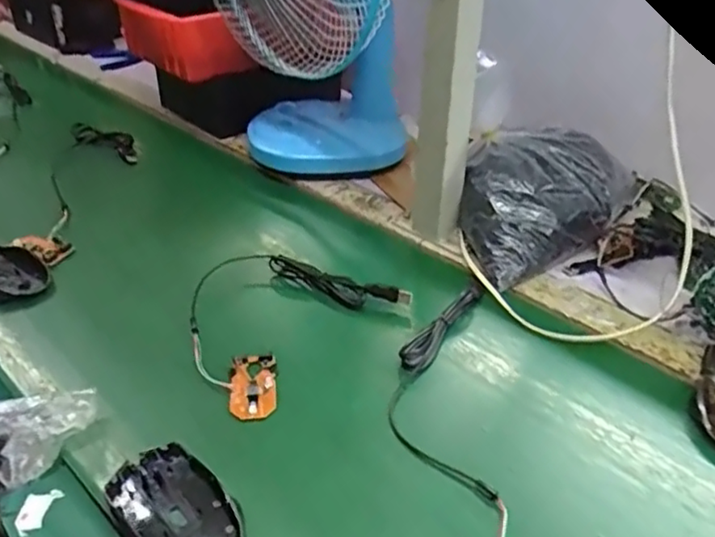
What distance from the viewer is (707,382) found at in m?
0.497

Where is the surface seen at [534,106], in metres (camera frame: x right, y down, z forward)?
(0.266, -0.244, 0.961)

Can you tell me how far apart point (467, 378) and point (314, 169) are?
0.412 m

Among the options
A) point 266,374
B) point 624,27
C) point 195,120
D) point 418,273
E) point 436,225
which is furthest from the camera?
point 195,120

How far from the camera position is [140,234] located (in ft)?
2.973

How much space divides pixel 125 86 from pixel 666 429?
3.671ft

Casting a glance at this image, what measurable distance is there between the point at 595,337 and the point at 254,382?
306 mm

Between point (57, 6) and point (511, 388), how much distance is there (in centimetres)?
130.6

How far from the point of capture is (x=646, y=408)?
52.0 cm

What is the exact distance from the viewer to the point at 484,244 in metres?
0.654

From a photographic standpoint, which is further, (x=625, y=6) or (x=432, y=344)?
(x=625, y=6)

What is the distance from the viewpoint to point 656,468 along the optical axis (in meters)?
0.465

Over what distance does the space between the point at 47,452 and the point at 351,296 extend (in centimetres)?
29.0

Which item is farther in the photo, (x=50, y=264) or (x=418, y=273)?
(x=418, y=273)

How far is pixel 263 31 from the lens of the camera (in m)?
0.835

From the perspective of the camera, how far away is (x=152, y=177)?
1.214 meters

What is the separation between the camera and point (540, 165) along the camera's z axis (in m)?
0.686

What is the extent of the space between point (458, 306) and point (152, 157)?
785mm

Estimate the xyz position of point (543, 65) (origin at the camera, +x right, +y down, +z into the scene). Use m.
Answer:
(0.269, -0.294, 0.923)

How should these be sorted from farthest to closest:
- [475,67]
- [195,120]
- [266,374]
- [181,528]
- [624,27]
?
[195,120]
[624,27]
[475,67]
[266,374]
[181,528]

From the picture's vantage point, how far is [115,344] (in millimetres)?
657

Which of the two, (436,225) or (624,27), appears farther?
(624,27)

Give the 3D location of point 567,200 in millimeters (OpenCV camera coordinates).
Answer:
(217, -70, 659)
